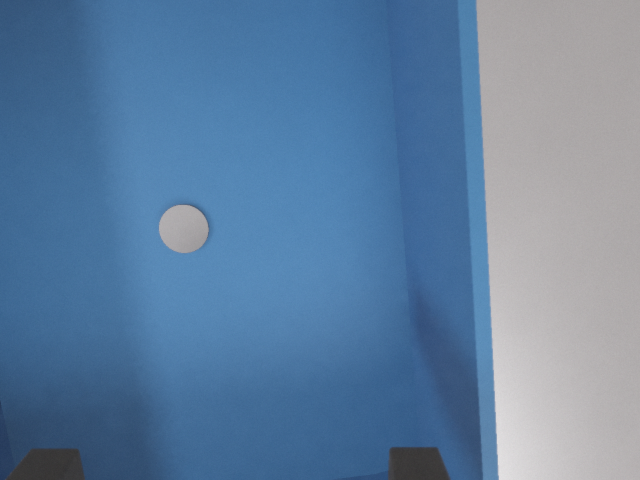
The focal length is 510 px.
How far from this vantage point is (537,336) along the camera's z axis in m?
0.228

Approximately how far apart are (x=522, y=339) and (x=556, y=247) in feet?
0.144

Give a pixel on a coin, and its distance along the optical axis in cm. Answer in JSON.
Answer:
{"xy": [184, 228], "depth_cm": 20.8}

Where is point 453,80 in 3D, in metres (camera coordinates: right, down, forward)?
(0.034, -0.041, 0.129)

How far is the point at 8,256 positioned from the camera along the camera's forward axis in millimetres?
208

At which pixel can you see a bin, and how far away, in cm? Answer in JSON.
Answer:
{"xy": [292, 260], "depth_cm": 21.4}

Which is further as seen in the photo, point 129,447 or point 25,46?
point 129,447

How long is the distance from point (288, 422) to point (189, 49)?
0.163 meters

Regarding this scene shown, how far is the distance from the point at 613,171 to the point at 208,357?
0.631 ft

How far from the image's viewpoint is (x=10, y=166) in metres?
0.202

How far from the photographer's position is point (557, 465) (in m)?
0.240

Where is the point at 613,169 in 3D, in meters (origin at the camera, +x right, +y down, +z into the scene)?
(0.126, -0.030, 0.218)

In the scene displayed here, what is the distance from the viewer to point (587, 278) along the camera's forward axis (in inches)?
8.87

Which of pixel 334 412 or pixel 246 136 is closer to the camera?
pixel 246 136

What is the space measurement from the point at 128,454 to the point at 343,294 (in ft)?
0.392

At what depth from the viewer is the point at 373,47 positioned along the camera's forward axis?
0.202 metres

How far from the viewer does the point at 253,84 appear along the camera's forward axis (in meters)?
0.202

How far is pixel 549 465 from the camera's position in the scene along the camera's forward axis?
0.785ft

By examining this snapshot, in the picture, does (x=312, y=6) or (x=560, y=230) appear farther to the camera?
(x=560, y=230)
